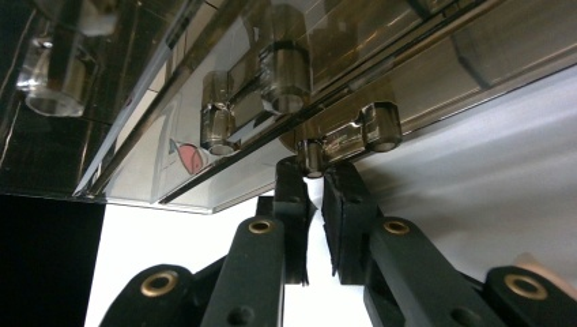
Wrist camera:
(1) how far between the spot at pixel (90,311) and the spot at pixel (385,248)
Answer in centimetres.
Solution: About 45.2 centimeters.
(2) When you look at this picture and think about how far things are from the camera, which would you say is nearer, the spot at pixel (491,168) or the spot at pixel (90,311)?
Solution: The spot at pixel (491,168).
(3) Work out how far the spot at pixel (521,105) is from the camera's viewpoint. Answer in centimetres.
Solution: About 7.0 centimeters.
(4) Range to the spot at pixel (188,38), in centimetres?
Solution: About 4.7 centimeters.
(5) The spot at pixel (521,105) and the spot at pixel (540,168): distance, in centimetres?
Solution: About 1.6 centimeters.
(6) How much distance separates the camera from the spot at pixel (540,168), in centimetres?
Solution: About 6.5 centimeters.
